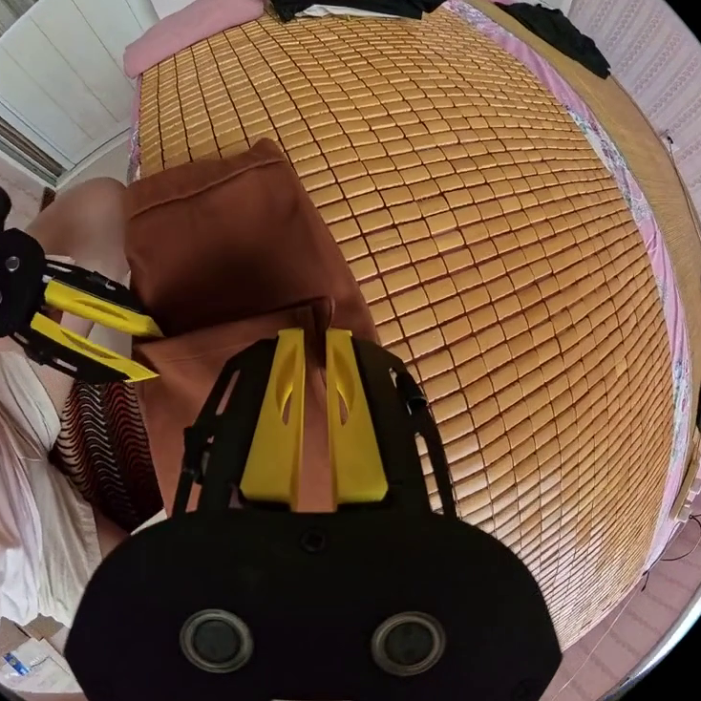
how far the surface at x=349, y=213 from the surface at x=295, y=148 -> Approx. 12.9 cm
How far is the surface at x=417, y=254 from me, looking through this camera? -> Approx. 31.8 cm
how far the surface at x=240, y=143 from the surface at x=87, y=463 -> Approx. 61.4 cm
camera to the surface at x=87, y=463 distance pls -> Approx. 31.2 cm
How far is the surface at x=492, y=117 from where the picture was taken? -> Approx. 33.6 cm
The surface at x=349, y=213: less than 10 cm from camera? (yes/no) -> No
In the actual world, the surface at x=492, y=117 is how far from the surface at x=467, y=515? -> Approx. 63.5 cm
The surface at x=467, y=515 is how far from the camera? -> Approx. 31.2 cm
